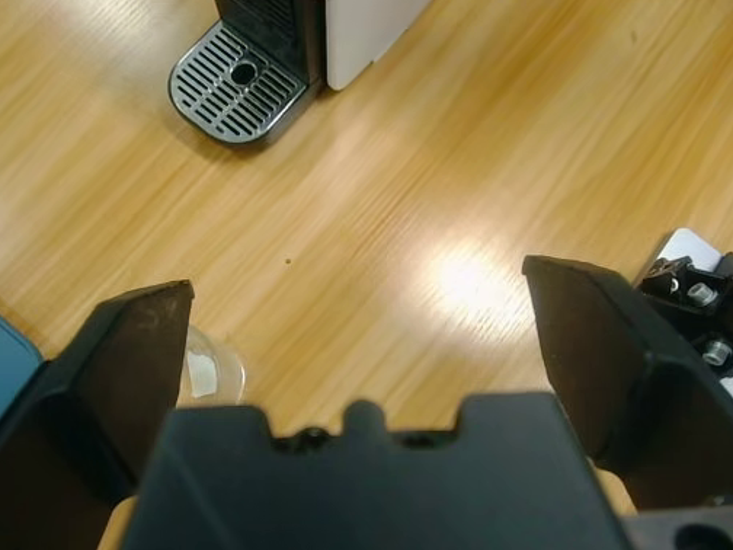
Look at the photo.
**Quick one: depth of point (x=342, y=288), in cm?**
32.2 centimeters

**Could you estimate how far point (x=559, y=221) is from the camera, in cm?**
34.9 centimeters

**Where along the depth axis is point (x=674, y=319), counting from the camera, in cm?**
31.4 centimeters

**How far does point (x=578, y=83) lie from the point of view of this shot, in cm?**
37.9 centimeters

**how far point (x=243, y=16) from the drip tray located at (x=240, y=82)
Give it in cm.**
4.0 centimeters

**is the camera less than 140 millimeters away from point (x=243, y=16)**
no

